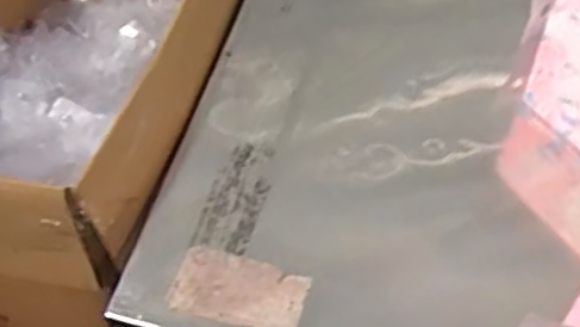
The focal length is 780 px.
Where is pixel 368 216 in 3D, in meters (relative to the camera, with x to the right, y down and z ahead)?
(0.082, 0.056, 0.825)

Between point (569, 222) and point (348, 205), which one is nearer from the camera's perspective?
point (348, 205)

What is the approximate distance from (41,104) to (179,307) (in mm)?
401

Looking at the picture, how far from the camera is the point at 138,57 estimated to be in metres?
1.043

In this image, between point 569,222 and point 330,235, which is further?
point 569,222

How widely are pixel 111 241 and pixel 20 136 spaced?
0.892 feet

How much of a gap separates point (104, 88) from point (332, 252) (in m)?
0.398

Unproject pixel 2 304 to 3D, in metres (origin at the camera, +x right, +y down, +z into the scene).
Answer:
(-0.361, 0.178, 0.972)

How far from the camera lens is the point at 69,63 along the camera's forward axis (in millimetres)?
1073

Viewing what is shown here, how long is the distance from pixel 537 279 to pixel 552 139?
8.63 inches

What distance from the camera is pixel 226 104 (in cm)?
93.5

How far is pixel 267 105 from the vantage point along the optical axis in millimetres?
936

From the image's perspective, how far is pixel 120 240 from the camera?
80.9 cm

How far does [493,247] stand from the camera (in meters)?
0.805

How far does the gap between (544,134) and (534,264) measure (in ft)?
0.710

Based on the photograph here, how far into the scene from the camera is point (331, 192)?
0.838 meters

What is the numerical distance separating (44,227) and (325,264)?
11.20 inches

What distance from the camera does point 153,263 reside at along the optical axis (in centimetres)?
78.5

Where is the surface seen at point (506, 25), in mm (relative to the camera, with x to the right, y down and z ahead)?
(285, -181, 1046)

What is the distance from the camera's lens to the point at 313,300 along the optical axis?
2.483 feet
